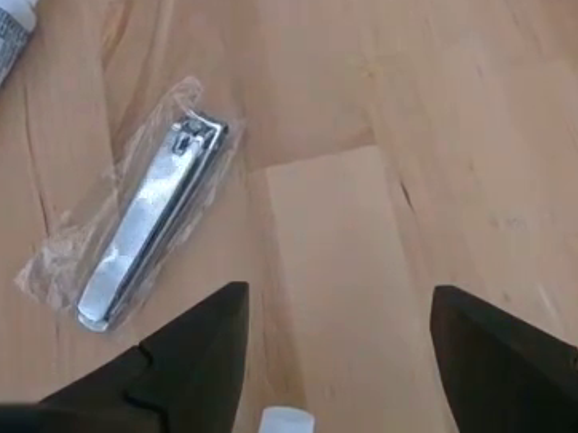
Q1. Please, the length of the bagged silvery nail clipper seen at x=88, y=274?
A1. 8.2 cm

Q2. How far should the jaws open to grab the bagged silvery nail clipper seen at x=88, y=274?
A2. 3.7 cm

Q3. Estimate the camera's range to the bagged silvery nail clipper seen at x=88, y=274.
A3. 17.3 cm

